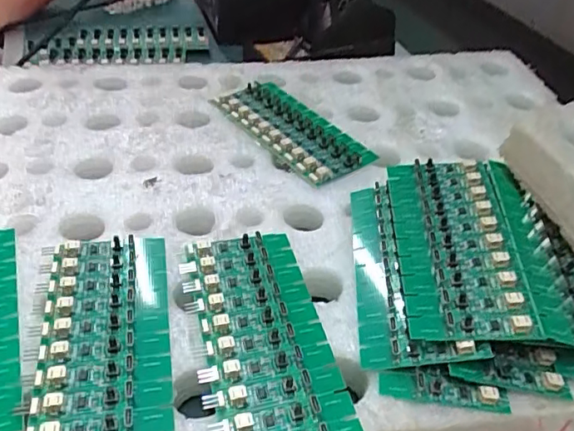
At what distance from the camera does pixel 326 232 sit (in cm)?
35.1

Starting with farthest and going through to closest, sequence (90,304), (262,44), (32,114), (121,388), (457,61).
(262,44) > (457,61) > (32,114) > (90,304) > (121,388)

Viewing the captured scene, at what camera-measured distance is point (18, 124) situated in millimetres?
426

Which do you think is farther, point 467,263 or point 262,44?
point 262,44

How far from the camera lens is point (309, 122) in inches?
17.08

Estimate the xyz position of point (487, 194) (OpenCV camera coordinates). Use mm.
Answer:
(123, -13, 335)

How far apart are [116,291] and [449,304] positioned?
176mm

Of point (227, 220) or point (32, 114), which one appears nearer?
point (227, 220)

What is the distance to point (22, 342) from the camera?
0.885 feet

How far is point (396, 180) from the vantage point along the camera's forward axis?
0.359 meters

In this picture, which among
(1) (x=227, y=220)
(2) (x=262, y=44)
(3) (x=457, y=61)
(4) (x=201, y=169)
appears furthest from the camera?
(2) (x=262, y=44)

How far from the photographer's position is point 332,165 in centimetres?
40.0

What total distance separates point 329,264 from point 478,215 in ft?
0.303

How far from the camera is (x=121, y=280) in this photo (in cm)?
30.4

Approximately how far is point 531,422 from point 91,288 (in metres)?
0.236

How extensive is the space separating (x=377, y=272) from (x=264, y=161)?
5.22 inches

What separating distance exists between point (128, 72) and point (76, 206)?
195 mm

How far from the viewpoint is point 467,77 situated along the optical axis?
50.5cm

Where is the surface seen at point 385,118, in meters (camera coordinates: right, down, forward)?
(0.082, -0.080, 0.454)

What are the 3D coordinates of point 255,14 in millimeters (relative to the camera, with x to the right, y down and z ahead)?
(-31, -200, 544)

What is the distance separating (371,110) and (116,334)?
0.935 feet

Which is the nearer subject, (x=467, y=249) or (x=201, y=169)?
(x=467, y=249)

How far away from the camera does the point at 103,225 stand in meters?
0.346
